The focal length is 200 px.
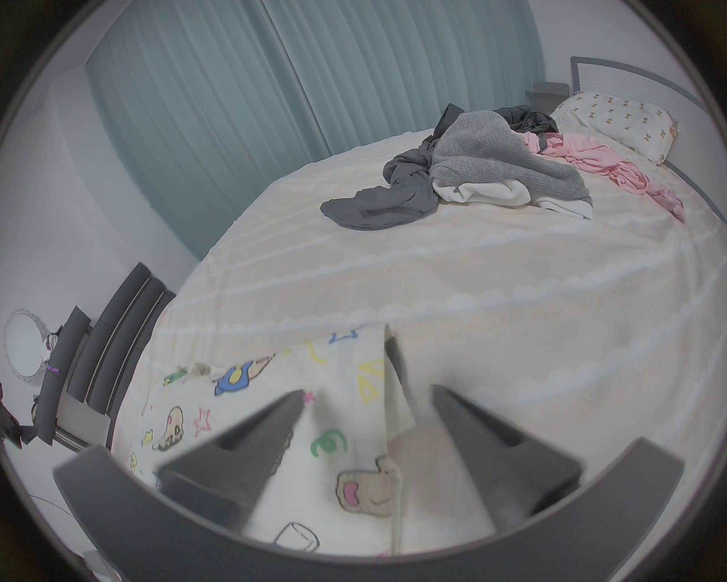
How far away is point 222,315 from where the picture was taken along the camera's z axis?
0.842ft

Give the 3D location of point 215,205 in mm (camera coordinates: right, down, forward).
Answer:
(-1242, -716, 1325)

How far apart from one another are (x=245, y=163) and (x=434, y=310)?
162.4 cm

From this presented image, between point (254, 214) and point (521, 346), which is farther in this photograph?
point (254, 214)

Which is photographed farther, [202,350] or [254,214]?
[254,214]

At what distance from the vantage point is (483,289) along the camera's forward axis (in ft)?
0.498

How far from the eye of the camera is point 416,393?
11.9cm

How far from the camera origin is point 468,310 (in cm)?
14.5

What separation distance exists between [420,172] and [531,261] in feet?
0.733

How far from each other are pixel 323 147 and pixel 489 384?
1.437m

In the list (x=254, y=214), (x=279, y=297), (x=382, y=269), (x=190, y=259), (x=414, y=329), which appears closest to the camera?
(x=414, y=329)

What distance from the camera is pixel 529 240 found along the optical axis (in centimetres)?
16.6

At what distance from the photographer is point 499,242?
0.586 ft

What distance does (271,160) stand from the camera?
1134mm

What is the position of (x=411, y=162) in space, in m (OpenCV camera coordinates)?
(0.082, -0.218, 0.292)

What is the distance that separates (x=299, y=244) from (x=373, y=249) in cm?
14.1

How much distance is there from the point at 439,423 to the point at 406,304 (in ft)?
0.316

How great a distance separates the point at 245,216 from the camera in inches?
25.67

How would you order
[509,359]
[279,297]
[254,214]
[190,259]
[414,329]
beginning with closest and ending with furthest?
[509,359], [414,329], [279,297], [254,214], [190,259]

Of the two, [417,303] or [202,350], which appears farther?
[202,350]

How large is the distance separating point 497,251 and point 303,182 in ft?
2.197

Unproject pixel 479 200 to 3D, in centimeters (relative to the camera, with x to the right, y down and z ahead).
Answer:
(15.6, -12.2, 22.5)

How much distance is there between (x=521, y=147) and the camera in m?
0.167
